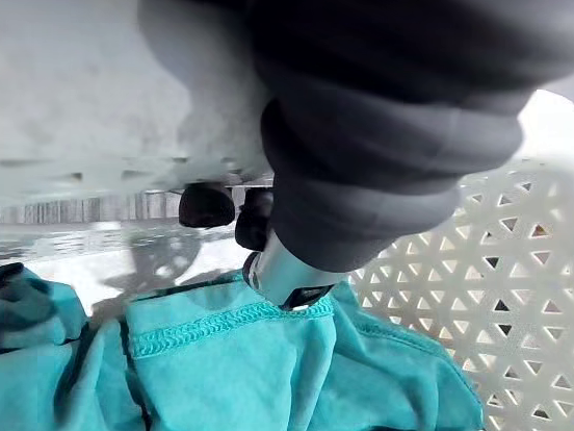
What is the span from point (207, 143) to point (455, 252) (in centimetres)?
16.8

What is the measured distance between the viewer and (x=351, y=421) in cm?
15.2

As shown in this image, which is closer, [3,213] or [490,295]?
[3,213]

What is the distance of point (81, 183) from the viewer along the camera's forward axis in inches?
2.44

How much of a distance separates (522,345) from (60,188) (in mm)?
203

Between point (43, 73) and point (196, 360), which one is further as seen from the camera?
point (196, 360)

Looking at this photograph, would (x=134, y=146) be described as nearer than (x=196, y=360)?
Yes

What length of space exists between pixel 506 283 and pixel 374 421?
0.314 ft

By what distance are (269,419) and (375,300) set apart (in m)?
0.118

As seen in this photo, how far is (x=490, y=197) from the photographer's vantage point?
0.162m

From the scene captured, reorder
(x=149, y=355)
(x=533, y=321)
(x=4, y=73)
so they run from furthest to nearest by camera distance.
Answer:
(x=533, y=321) → (x=149, y=355) → (x=4, y=73)

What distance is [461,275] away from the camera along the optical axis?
7.13 inches

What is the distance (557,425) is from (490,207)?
0.107 m

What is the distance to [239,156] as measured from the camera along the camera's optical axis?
0.070m

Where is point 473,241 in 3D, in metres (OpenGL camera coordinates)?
(0.100, -0.014, -0.172)

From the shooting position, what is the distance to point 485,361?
0.570ft

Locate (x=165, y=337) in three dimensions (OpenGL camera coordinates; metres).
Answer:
(-0.048, -0.048, -0.123)

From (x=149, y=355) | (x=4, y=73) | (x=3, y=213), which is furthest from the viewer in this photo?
(x=149, y=355)

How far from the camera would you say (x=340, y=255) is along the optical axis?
72 mm

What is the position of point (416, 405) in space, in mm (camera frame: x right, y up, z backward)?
(65, -95, -159)

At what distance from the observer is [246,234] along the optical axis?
4.30 inches

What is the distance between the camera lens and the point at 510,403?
0.165 m

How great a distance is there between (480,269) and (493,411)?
0.254 ft
